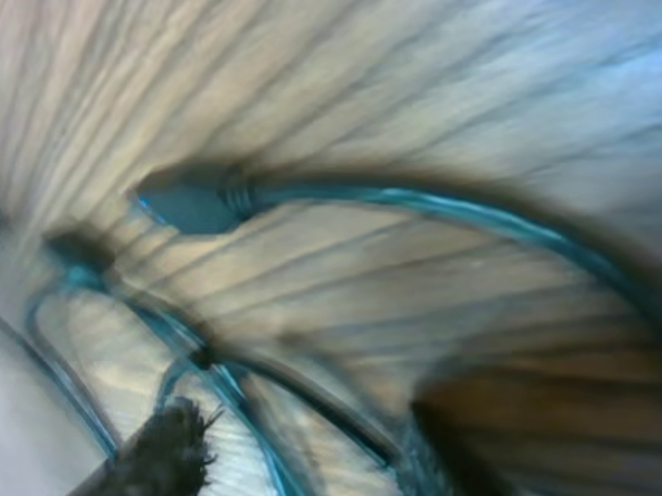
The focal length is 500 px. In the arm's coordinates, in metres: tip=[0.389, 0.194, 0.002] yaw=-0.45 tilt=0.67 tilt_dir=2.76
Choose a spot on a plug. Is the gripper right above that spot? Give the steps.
Plug: pixel (191, 197)
Spot straight below the gripper: (353, 381)
Error right in the picture ≈ -0.042 m
Error up in the picture ≈ 0.032 m
Picture right, in the arm's axes = (cos(yaw), sin(yaw)) = (cos(-0.45), sin(-0.45)) = (0.900, -0.435)
Picture up, in the arm's axes = (-sin(yaw), cos(yaw)) = (0.435, 0.900)
Move = error right · picture right + error up · picture up = -0.042 · (0.900, -0.435) + 0.032 · (0.435, 0.900) = (-0.024, 0.047) m
Target = tip + move = (0.389, 0.194) + (-0.024, 0.047) = (0.365, 0.241) m
Distance to move = √((-0.024)² + 0.047²) = 0.053 m
Lined up (within 0.02 m)? 0.053 ≥ 0.02, so no
